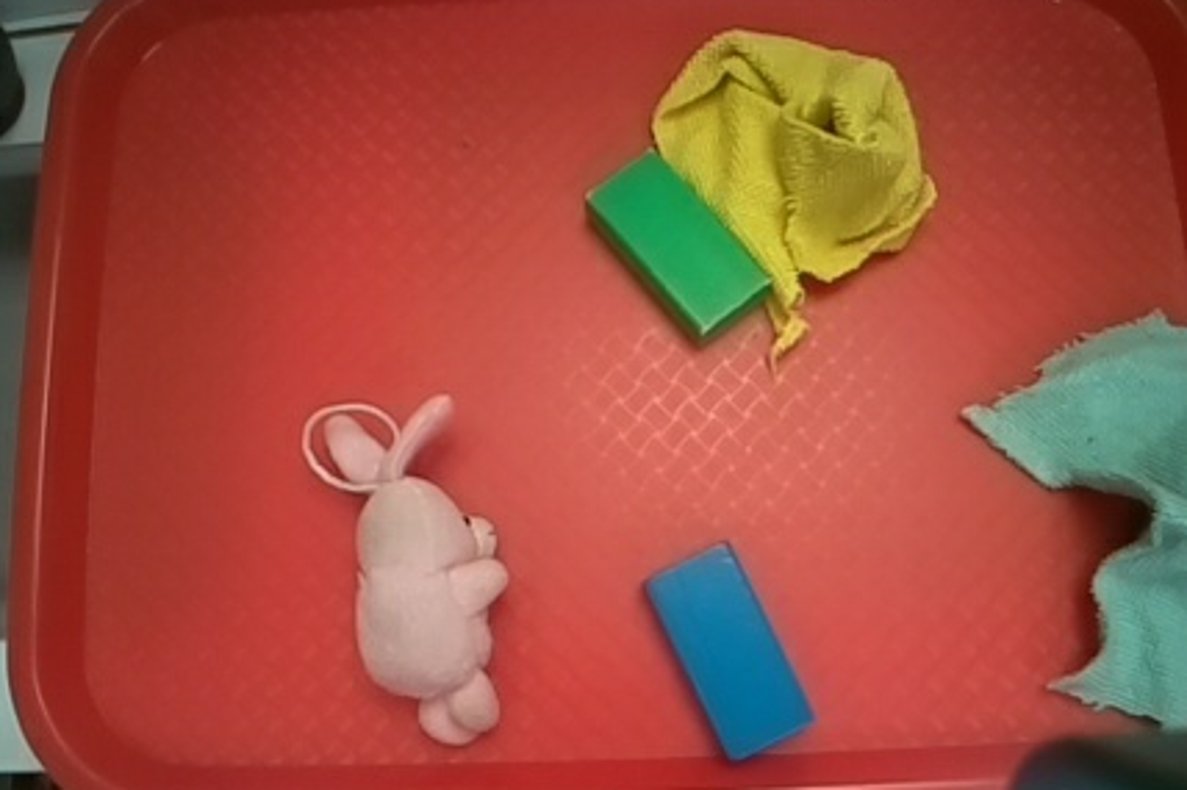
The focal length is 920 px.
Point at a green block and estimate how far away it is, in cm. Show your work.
Location: (680, 242)
Endpoints: (614, 173), (739, 315)
Apparent size = √((739 − 614)² + (315 − 173)²) = 189 px
Physical size ≈ 6.1 cm
Depth = focal length × physical size / apparent size = 920 × 6.1 / 189 = 29.7 cm
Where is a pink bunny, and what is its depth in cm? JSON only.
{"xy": [420, 577], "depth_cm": 25.8}
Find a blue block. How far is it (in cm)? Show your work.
Location: (728, 650)
Endpoints: (685, 562), (775, 746)
Apparent size = √((775 − 685)² + (746 − 562)²) = 205 px
Physical size ≈ 6.2 cm
Depth = focal length × physical size / apparent size = 920 × 6.2 / 205 = 27.8 cm
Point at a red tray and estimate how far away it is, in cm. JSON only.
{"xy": [234, 134], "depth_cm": 30.4}
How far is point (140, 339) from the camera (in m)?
0.296
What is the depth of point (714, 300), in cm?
28.7
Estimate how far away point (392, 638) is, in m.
0.256
